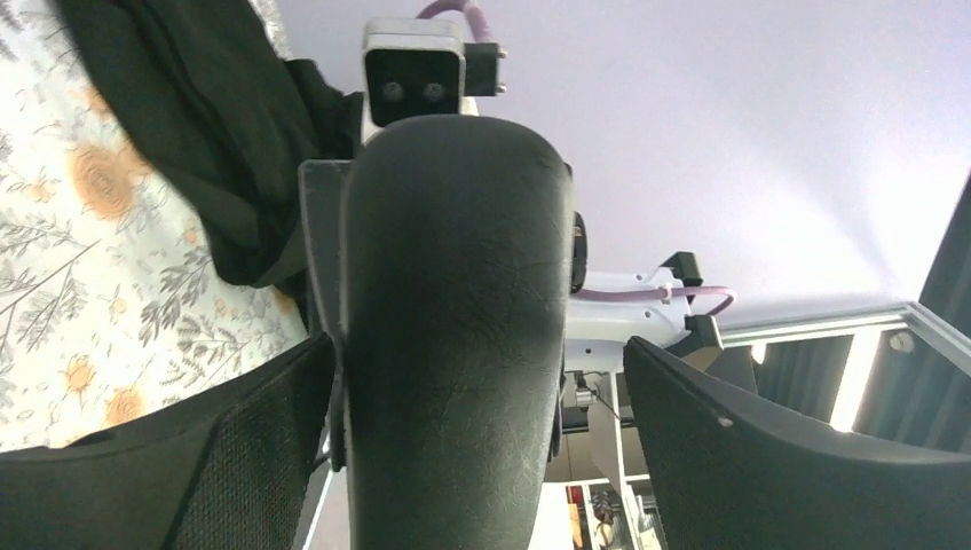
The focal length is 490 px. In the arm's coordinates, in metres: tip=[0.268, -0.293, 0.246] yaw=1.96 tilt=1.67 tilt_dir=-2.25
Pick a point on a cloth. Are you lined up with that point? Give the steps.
Cloth: pixel (129, 331)
Where the gripper would land, going straight down: left of the picture
Gap right in the picture ≈ 0.026 m
Gap up in the picture ≈ 0.143 m
Picture right, in the arm's axes = (cos(yaw), sin(yaw)) = (cos(1.96), sin(1.96)) = (-0.379, 0.925)
Picture up, in the arm's axes = (-sin(yaw), cos(yaw)) = (-0.925, -0.379)
Move = gap right · picture right + gap up · picture up = 0.026 · (-0.379, 0.925) + 0.143 · (-0.925, -0.379) = (-0.142, -0.030) m
Target = tip + move = (0.268, -0.293) + (-0.142, -0.030) = (0.126, -0.323) m
Length of the move = √((-0.142)² + (-0.030)²) = 0.145 m
Lined up (within 0.02 m)? 0.145 ≥ 0.02, so no
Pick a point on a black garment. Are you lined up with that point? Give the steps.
Black garment: pixel (230, 114)
Where the gripper would land, going straight down: left of the picture
Gap right in the picture ≈ -0.092 m, after correcting for the viewing angle (in raw pixels, the point is right of the landing spot)
Gap up in the picture ≈ 0.283 m
Picture right, in the arm's axes = (cos(yaw), sin(yaw)) = (cos(1.96), sin(1.96)) = (-0.379, 0.925)
Picture up, in the arm's axes = (-sin(yaw), cos(yaw)) = (-0.925, -0.379)
Move = gap right · picture right + gap up · picture up = -0.092 · (-0.379, 0.925) + 0.283 · (-0.925, -0.379) = (-0.227, -0.192) m
Target = tip + move = (0.268, -0.293) + (-0.227, -0.192) = (0.041, -0.485) m
Length of the move = √((-0.227)² + (-0.192)²) = 0.297 m
Lined up (within 0.02 m)? 0.297 ≥ 0.02, so no
